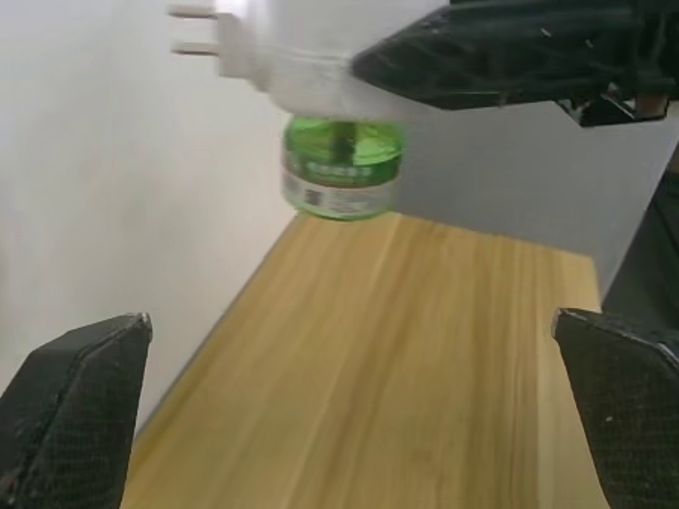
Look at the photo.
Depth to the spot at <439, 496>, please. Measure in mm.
Approx. 336 millimeters

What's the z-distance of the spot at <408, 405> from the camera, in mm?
Approx. 392 millimeters

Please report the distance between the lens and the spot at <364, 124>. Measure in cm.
Approx. 18.3 centimeters

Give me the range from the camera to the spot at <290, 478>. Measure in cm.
Approx. 33.6 centimeters

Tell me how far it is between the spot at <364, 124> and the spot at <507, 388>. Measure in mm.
Approx. 293 millimeters

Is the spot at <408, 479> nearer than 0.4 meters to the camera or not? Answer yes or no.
Yes

